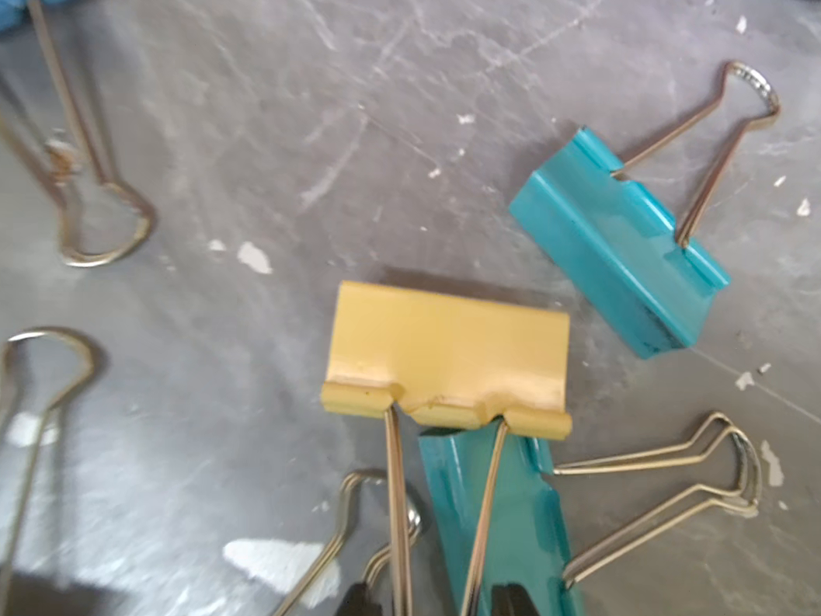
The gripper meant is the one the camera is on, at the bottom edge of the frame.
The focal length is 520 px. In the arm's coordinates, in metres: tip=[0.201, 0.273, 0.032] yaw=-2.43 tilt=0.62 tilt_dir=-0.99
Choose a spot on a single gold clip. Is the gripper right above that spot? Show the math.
Single gold clip: at (447, 343)
Where the gripper would land: (417, 564)
Gap right in the image ≈ 0.004 m
Gap up in the image ≈ 0.046 m
Image right, in the arm's axes = (cos(yaw), sin(yaw)) = (cos(-2.43), sin(-2.43)) = (-0.757, -0.653)
Image up, in the arm's axes = (-sin(yaw), cos(yaw)) = (0.653, -0.757)
Move = gap right × image right + gap up × image up = 0.004 × (-0.757, -0.653) + 0.046 × (0.653, -0.757) = (0.027, -0.037) m
New position = tip + move = (0.201, 0.273) + (0.027, -0.037) = (0.228, 0.236) m
Length of the move = √(0.027² + (-0.037)²) = 0.046 m
Lined up (within 0.02 m)? 0.046 ≥ 0.02, so no
